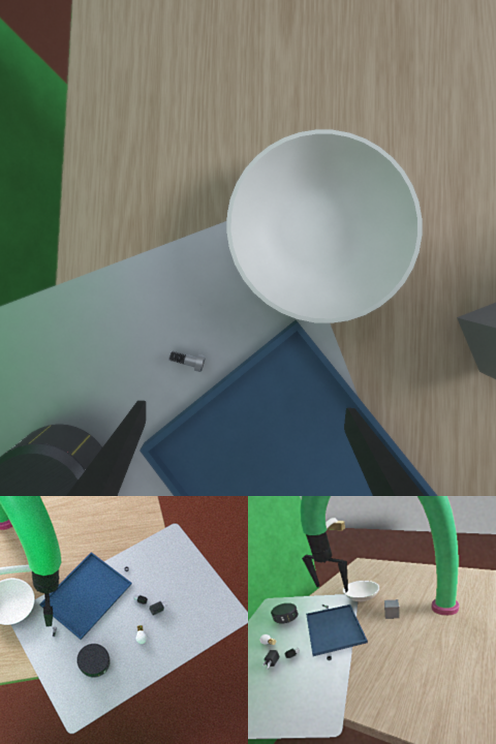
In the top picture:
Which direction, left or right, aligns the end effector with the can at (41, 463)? left
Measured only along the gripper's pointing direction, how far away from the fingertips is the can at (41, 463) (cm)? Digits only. 3.8
